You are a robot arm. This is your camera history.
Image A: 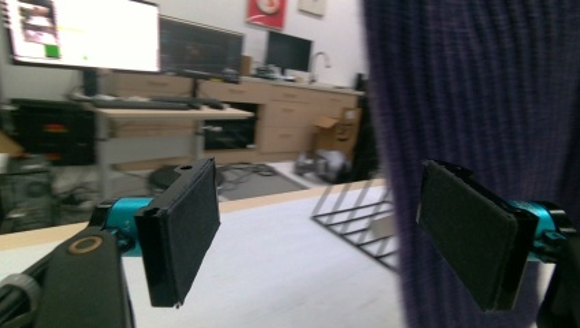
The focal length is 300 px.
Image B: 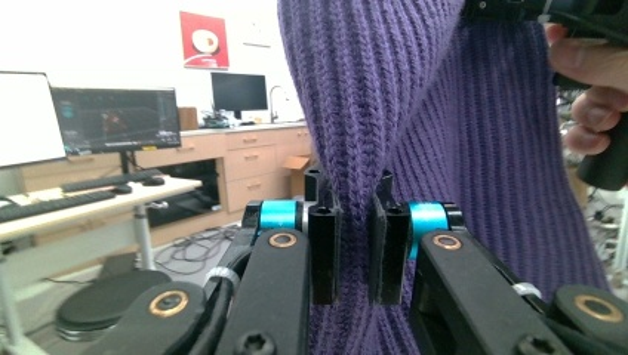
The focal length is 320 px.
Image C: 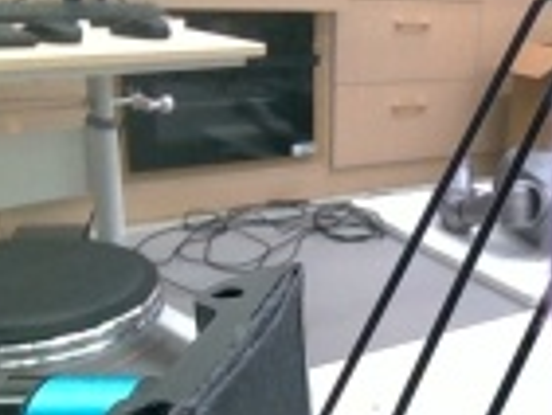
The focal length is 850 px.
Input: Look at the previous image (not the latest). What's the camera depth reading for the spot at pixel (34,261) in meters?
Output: 1.40 meters or so.
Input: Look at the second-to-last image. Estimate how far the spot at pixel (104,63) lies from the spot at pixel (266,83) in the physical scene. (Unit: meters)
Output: About 1.47 meters.
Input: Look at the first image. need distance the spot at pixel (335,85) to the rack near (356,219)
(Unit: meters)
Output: The distance is about 3.89 meters.
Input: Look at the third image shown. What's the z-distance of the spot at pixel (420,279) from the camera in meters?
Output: 2.22 meters.
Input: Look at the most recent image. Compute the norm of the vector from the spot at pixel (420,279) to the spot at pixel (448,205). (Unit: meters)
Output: About 0.33 meters.
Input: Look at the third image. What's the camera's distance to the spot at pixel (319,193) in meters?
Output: The spot at pixel (319,193) sits about 2.92 meters away.
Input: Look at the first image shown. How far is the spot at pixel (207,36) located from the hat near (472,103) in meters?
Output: Looks like 1.94 meters.
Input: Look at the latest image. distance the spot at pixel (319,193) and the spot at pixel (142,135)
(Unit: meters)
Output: Estimated: 0.61 meters.
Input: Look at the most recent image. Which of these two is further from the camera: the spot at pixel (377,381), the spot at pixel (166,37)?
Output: It's the spot at pixel (166,37).
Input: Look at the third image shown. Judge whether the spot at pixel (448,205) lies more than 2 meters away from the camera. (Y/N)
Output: Y.
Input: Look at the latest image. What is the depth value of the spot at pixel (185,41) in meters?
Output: Depth: 1.60 meters.
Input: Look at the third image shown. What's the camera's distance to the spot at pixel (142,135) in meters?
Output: 2.66 meters or so.
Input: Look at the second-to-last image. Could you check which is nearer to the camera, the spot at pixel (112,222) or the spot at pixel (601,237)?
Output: The spot at pixel (112,222), it seems.
